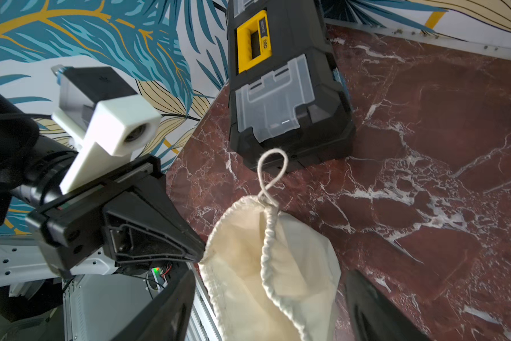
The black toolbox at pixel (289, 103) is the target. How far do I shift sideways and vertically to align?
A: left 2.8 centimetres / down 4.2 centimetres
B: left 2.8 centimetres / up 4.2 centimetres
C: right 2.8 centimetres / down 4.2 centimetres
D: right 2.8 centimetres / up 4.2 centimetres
D
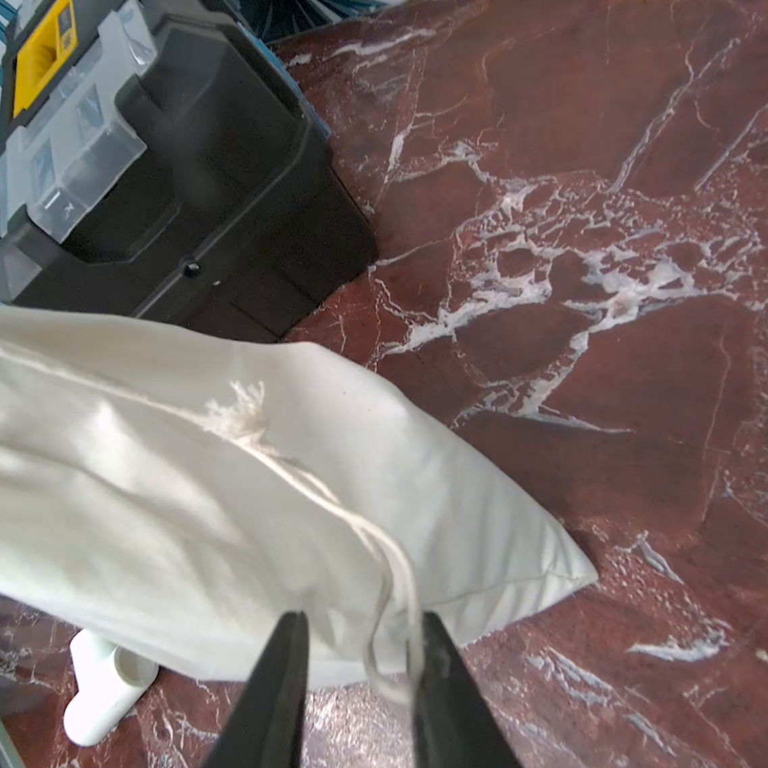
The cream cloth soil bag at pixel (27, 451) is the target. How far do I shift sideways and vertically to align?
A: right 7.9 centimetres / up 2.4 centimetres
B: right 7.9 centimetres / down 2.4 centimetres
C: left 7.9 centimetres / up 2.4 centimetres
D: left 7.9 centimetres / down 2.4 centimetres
C
